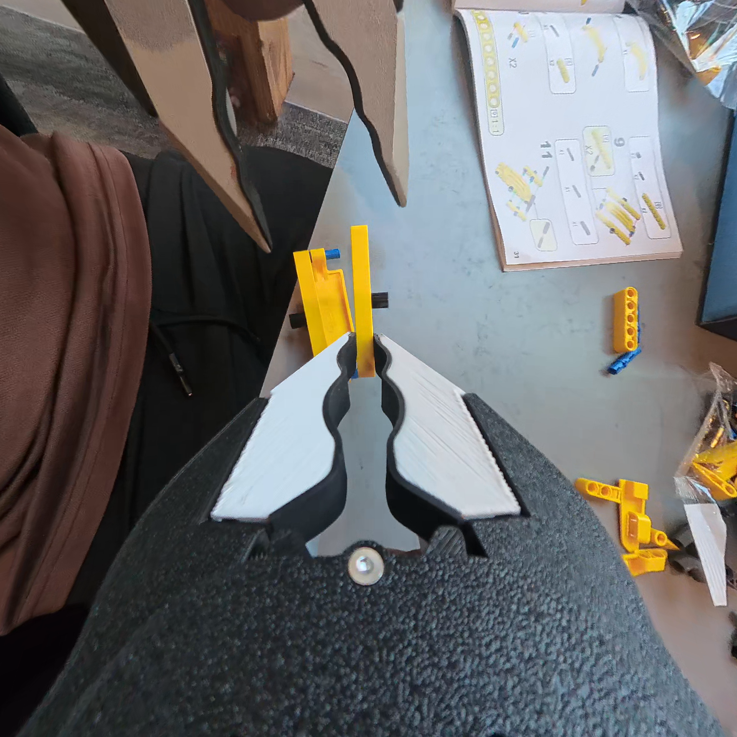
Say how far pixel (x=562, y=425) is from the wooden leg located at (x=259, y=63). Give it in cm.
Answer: Best guess: 104.9 centimetres.
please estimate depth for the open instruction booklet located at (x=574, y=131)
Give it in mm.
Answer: 201 millimetres from the camera.
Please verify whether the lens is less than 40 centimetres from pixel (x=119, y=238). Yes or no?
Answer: Yes
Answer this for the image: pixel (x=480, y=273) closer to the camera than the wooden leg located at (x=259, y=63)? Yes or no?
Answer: Yes
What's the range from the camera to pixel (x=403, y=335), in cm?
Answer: 17.5 centimetres.
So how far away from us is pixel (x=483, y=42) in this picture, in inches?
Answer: It's about 7.6 inches away.
